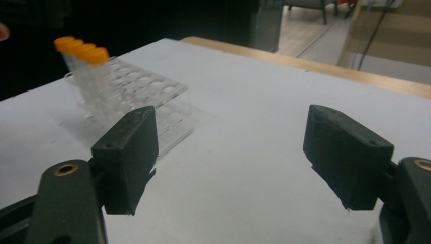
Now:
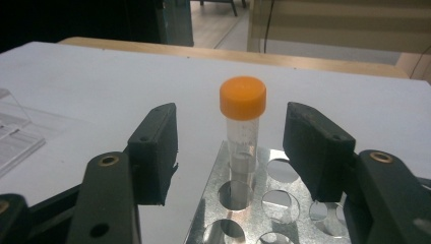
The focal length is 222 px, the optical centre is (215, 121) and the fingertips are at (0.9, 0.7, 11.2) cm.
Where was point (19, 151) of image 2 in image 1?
[177, 136]
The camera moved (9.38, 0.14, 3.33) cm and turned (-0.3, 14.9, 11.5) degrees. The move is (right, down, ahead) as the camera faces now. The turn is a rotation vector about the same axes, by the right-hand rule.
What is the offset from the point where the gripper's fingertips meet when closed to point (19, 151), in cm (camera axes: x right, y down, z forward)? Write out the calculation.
In image 1: (177, 136)
Lens distortion: small
Without the rotation = (177, 136) rotated by (0.3, -14.9, -11.5) degrees = (118, 150)
Disparity in x = 118 - 19 = 99 px
Pixels from centre = 118 - 215 = -97 px
Depth = (focal length * move right - pixels from centre * move ahead) / disparity = (222 * 9.38 - (-97) * 3.33) / 99 = (2082.36 - (-323.01)) / 99 = 2405.37 / 99 = 24.3 cm
Right of the camera ~ -21.7 cm
Down from the camera ~ 3.3 cm
Offset = (right, down, depth) - fingertips = (-21.7, 3.3, 24.3) - (0.9, 0.7, 11.2) = (-22.6, 2.6, 13.1) cm
If I closed now, would that point be between the fingertips? no
